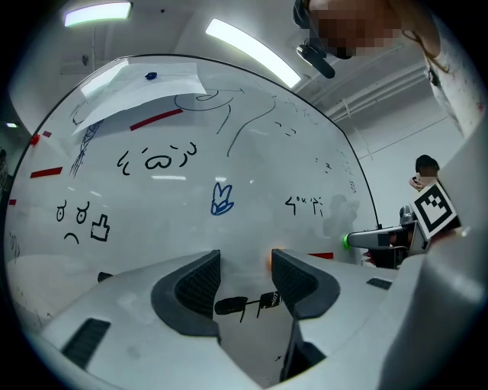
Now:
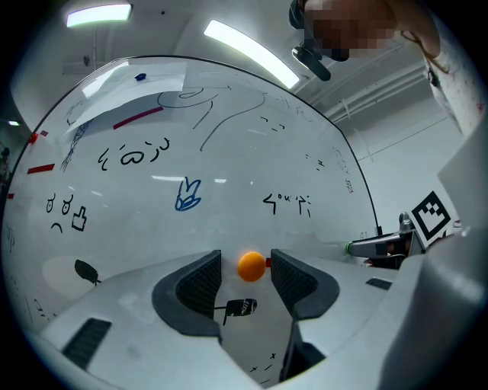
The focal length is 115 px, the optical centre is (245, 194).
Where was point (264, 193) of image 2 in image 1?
[286, 196]
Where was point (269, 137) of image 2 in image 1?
[284, 142]
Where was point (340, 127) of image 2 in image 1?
[341, 126]
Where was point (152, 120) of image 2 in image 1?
[173, 123]
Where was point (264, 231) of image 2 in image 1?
[287, 230]
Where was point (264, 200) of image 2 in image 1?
[286, 203]
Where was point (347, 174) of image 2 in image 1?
[350, 175]
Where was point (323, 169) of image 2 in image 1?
[330, 171]
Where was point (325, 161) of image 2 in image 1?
[332, 163]
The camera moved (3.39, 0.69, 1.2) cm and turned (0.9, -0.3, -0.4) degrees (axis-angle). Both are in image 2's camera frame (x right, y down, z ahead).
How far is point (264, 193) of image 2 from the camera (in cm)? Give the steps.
Match in image 1: (286, 196)
Lens distortion: small
With the camera's turn undone = (286, 196) rotated by (-0.9, 0.3, 0.4) degrees = (287, 198)
Disparity in x = 287 - 264 = 23 px
Pixels from centre = 287 - 245 = 42 px
Depth = (focal length * move right - pixels from centre * move ahead) / disparity = (115 * 3.39 - 42 * 1.2) / 23 = (389.85 - 50.4) / 23 = 339.45 / 23 = 14.8 cm
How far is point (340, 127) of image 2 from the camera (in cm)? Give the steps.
Match in image 1: (341, 126)
Lens distortion: too large to triangulate
Depth: about 164.9 cm
